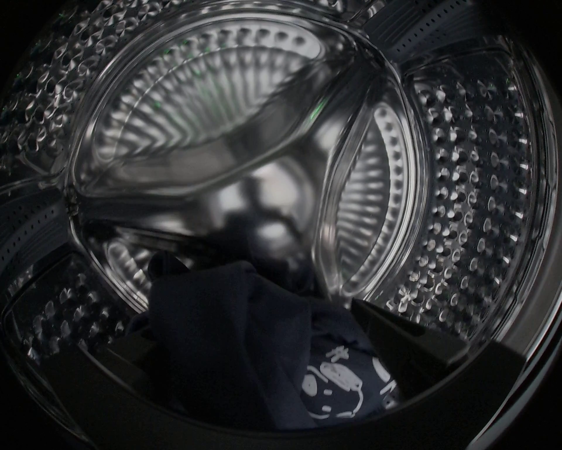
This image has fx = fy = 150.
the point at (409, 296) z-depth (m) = 0.18
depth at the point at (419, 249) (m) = 0.19
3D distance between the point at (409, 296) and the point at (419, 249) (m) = 0.08
